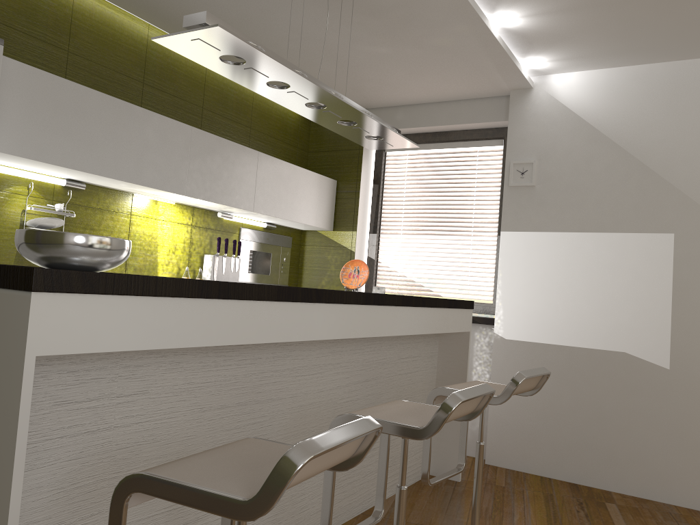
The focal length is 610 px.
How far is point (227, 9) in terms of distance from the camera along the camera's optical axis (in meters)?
3.42

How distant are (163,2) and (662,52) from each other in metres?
3.00

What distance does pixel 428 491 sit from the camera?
3547mm

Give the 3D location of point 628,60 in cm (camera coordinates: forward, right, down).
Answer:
(390, 179, -130)

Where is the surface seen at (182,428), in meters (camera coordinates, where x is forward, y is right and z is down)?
(2.01, -0.56, 0.55)

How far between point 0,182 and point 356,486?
2.36m

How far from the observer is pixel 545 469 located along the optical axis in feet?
13.3

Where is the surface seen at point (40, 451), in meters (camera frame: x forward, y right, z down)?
(1.58, -0.81, 0.49)

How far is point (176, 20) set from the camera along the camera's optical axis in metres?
3.63

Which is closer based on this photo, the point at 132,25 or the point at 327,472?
the point at 327,472

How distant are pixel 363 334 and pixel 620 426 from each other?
218 centimetres

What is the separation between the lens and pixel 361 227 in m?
5.13

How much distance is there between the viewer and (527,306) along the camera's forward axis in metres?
4.20

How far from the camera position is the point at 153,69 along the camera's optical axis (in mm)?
3855

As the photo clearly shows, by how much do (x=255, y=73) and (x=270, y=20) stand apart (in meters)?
1.26

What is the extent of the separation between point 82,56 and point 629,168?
341 centimetres

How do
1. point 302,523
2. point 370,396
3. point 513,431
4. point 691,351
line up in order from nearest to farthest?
1. point 302,523
2. point 370,396
3. point 691,351
4. point 513,431

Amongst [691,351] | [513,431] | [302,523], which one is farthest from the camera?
[513,431]

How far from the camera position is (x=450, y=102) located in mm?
4730

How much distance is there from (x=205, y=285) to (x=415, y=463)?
2.39 metres

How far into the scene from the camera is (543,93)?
14.0 ft

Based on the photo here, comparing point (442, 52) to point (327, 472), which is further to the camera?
point (442, 52)

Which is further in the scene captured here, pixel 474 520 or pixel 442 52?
pixel 442 52
